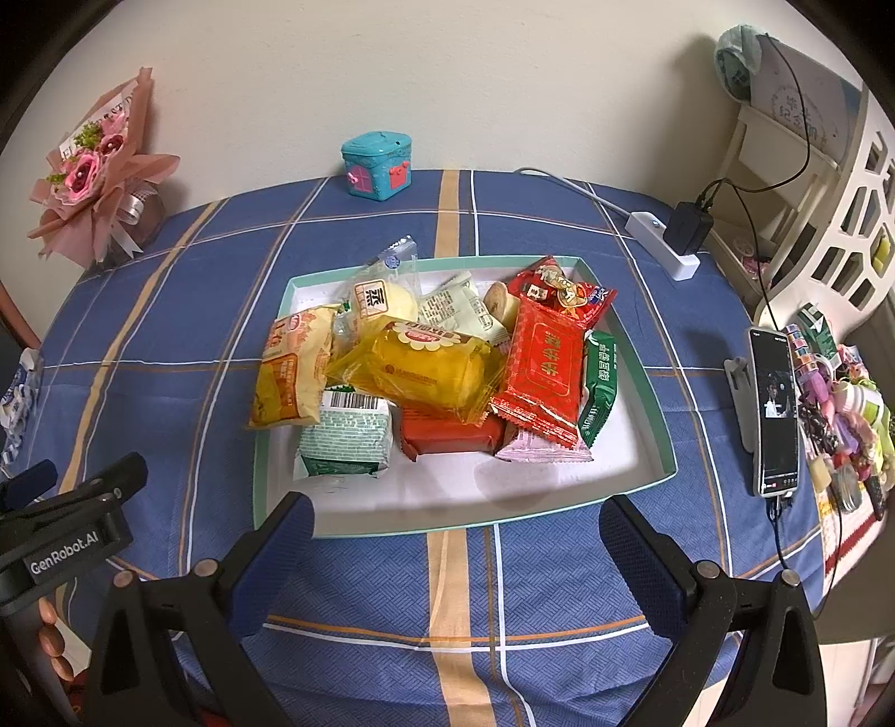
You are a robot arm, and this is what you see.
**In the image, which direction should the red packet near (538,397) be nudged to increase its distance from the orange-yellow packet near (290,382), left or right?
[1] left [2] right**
[2] right

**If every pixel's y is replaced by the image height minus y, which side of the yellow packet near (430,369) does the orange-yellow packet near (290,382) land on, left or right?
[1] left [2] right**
[1] left

